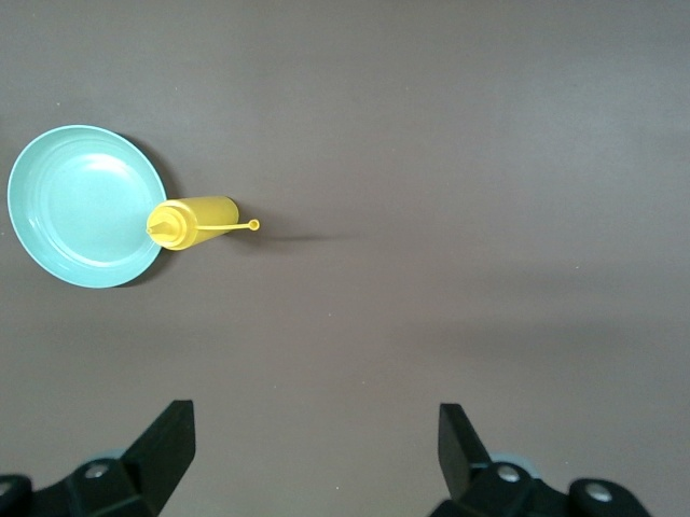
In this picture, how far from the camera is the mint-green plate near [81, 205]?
Roughly 52.4 centimeters
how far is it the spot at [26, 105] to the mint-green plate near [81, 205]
Roughly 13.6 centimeters
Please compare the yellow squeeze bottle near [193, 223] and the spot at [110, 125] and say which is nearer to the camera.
The yellow squeeze bottle near [193, 223]
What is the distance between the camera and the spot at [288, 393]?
Roughly 57.3 centimeters
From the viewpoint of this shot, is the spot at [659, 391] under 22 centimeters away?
No
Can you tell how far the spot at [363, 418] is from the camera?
Roughly 57.7 centimeters
